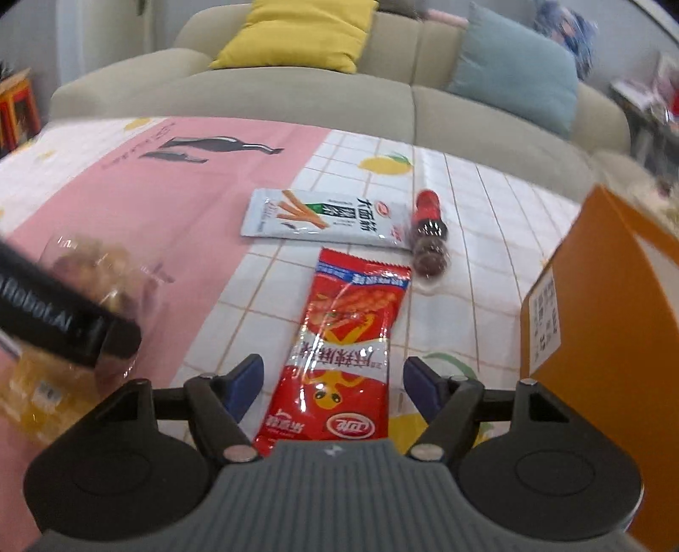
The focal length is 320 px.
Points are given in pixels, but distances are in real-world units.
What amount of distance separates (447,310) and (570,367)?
0.318 ft

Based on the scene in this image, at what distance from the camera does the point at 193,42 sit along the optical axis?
0.90 meters

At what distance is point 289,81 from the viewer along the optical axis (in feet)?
1.98

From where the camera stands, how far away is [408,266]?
0.760 ft

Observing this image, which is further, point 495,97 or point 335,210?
point 495,97

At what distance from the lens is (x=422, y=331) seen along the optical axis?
0.625 feet

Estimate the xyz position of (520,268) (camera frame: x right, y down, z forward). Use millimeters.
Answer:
(166, -17, 251)

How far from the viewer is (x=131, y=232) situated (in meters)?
0.22

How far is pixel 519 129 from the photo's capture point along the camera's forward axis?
2.024 feet

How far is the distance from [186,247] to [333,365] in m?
0.14

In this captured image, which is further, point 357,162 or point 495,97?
point 495,97

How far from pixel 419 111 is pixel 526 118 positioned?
0.45 metres

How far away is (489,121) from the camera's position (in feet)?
2.01

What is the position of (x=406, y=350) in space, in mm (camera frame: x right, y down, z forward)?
(41, 37, 179)

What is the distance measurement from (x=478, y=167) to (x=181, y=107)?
537 mm

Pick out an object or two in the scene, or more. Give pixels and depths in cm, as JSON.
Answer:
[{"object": "orange cardboard box", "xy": [602, 322], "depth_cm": 10.4}, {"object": "beige sofa", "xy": [296, 93], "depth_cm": 54.3}, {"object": "red spicy-snack packet", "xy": [343, 343], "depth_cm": 16.7}, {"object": "white snack-stick packet", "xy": [318, 218], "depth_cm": 24.4}, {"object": "small cola-bottle candy pack", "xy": [429, 235], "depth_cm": 22.8}]

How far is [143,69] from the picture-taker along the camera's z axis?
26.37 inches

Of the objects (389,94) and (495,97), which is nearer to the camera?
(389,94)
